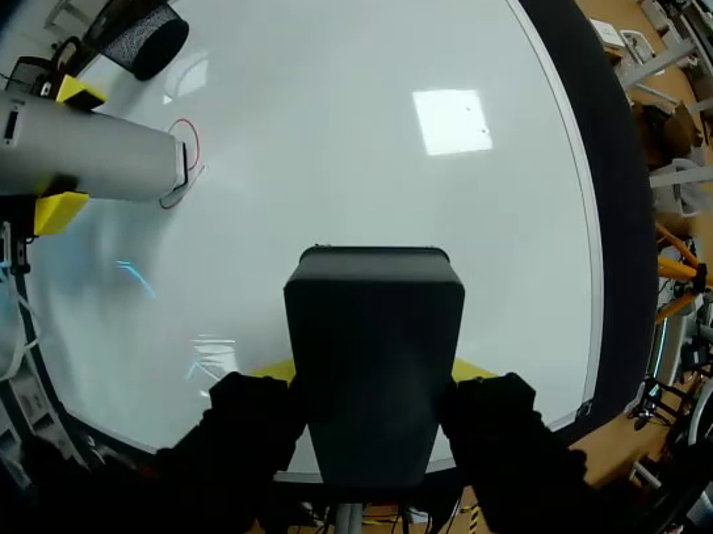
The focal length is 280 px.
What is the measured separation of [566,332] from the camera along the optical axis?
180 mm

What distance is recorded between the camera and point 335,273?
7.5 centimetres

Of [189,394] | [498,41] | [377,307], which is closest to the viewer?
[377,307]

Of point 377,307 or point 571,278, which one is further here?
point 571,278

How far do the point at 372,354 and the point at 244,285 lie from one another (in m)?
0.143

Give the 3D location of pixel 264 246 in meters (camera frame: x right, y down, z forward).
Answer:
(-0.065, -0.014, 0.187)

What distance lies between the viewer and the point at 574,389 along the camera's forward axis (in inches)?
7.29

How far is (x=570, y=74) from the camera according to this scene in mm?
153

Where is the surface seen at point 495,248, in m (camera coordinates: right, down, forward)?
(0.098, -0.012, 0.177)

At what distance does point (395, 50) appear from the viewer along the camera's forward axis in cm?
16.5

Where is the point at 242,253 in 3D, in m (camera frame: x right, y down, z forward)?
(-0.083, -0.009, 0.189)

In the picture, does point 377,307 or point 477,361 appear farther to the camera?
point 477,361

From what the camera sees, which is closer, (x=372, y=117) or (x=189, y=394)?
(x=372, y=117)

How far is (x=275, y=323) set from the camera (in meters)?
0.193

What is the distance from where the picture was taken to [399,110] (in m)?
0.171

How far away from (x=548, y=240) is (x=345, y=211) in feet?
0.506

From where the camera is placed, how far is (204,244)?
0.626 ft

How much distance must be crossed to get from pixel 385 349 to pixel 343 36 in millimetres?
229

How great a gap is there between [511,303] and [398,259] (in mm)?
145

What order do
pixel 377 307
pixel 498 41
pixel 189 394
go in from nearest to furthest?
pixel 377 307, pixel 498 41, pixel 189 394

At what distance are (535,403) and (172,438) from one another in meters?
0.381

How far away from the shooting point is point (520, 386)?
76 millimetres
